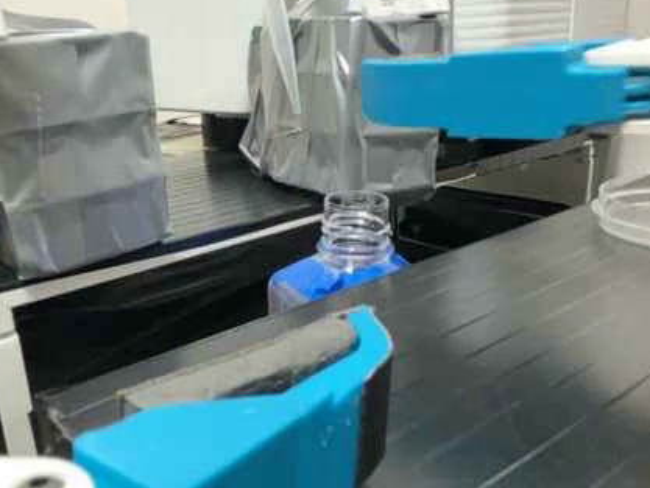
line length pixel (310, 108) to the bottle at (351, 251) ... 14.4cm
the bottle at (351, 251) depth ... 33.9cm
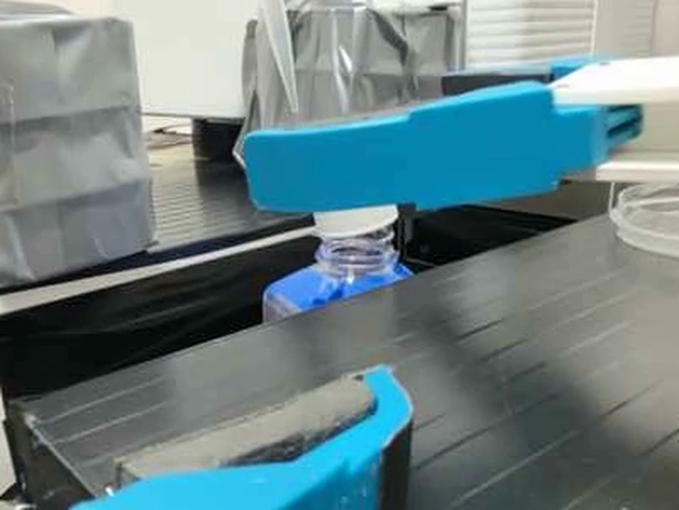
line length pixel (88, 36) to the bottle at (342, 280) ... 15.8cm
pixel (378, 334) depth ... 26.7cm
